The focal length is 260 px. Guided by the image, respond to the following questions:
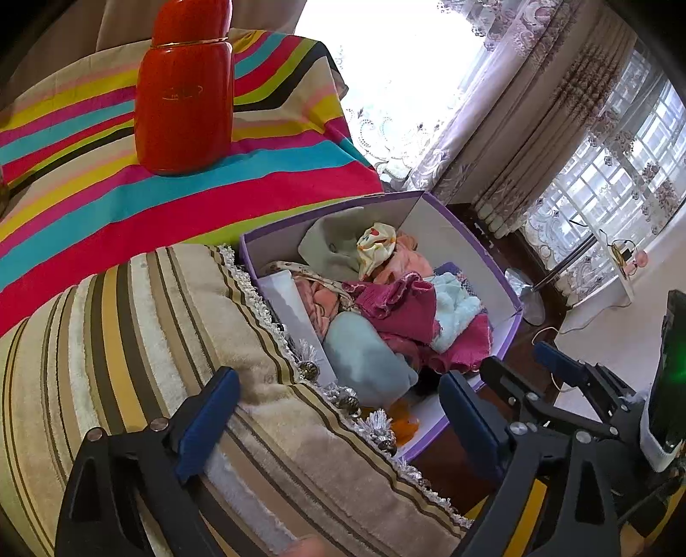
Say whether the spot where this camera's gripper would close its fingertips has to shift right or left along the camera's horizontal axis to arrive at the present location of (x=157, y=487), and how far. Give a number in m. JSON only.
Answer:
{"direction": "left", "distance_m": 0.046}

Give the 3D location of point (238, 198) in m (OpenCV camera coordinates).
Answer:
(-0.111, -0.105, 0.264)

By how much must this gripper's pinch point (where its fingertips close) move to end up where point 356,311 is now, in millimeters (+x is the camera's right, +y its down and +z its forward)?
(20, -15, 173)

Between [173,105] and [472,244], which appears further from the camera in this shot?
[472,244]

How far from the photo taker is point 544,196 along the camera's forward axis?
1.189m

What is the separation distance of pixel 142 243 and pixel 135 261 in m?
0.083

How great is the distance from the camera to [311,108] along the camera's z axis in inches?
14.99

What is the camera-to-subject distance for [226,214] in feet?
0.819

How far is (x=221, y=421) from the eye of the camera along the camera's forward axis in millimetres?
87

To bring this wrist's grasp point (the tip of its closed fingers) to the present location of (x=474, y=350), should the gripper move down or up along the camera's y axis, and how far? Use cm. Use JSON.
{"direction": "down", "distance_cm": 3.2}

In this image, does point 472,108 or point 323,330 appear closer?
point 323,330

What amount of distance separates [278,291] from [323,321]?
64 mm

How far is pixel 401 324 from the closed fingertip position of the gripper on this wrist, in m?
0.170

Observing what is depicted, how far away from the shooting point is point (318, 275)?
0.327m

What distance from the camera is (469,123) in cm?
81.7

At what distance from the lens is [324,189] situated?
31.4 centimetres

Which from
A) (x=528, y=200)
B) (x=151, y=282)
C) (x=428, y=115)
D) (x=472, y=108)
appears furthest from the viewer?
(x=528, y=200)

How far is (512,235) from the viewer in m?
1.669

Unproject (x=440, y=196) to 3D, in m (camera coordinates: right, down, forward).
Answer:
(0.503, -0.479, 1.179)

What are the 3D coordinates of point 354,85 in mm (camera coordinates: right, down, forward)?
(54, -721, 706)

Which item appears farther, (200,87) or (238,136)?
(238,136)

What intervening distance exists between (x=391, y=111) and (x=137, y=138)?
99.1cm

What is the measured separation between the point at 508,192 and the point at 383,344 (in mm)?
1614

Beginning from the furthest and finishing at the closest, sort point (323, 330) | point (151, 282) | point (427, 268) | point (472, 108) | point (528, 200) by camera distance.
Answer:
point (528, 200) > point (472, 108) > point (427, 268) > point (323, 330) > point (151, 282)

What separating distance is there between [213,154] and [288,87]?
267 millimetres

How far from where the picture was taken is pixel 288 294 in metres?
0.265

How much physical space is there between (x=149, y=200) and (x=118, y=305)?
0.575ft
